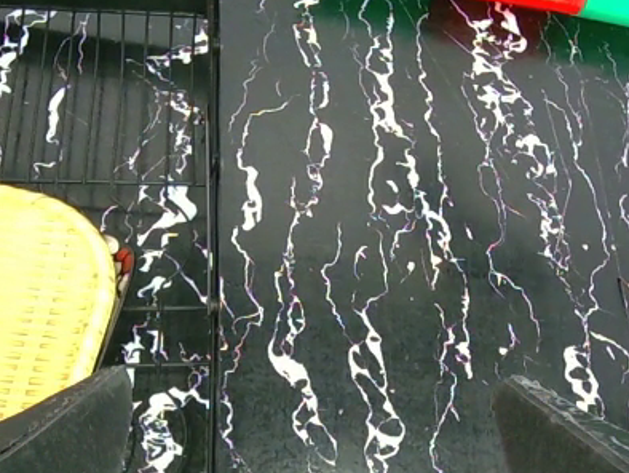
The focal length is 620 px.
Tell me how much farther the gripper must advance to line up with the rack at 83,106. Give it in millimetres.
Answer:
317 mm in the pointing direction.
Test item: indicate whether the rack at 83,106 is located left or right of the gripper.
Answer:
I'd say left.
